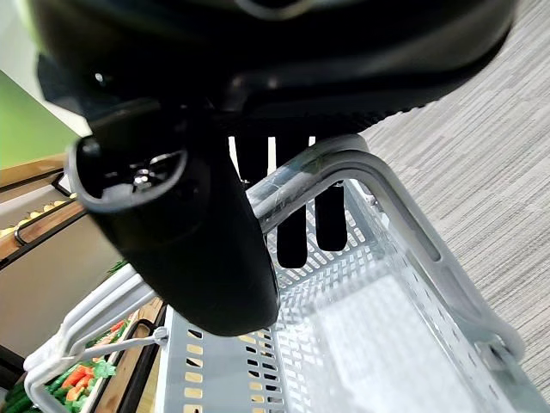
Is the surface at (481,292) more in the foreground than the surface at (370,163)?
Answer: No
Which of these is closer to the viewer: the surface at (463,260) or the surface at (230,377)?
Answer: The surface at (230,377)
how far apart the surface at (481,292) and the surface at (463,260)
Report lengths in mm.
Answer: 126 mm
